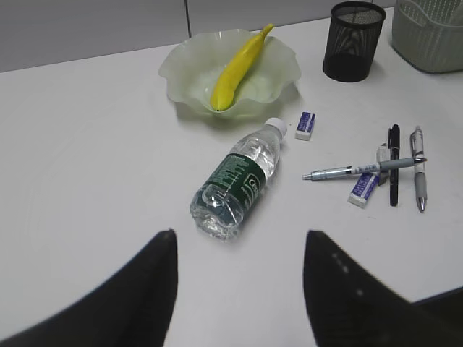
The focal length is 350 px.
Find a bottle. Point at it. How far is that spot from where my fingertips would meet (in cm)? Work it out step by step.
Where the fingertips would meet: pixel (238, 253), depth ≈ 12.0 cm
Bottle: pixel (221, 204), depth ≈ 36.1 cm
Ahead = object depth - fingertip depth = 36.1 - 12.0 = 24.1 cm
Right of the fingertips ≈ -1.3 cm
Down from the fingertips ≈ 1.4 cm
Distance = √(ahead² + right² + down²) = √(24.1² + (-1.3)² + 1.4²) = 24.2 cm
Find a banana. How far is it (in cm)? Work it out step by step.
Position in the image: (235, 70)
Edges: (231, 60), (248, 69)
Span in pixels = √((248 - 231)² + (69 - 60)²) = 19 px
Real span ≈ 3.1 cm
Distance from the camera = focal length × real span / span in pixels = 350 × 3.1 / 19 = 57.1 cm
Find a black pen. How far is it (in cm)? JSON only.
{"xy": [394, 133], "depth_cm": 49.3}
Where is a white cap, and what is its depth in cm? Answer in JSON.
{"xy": [275, 122], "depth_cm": 44.7}
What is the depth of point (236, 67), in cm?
56.8
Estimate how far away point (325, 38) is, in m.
0.70
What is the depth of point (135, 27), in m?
0.66
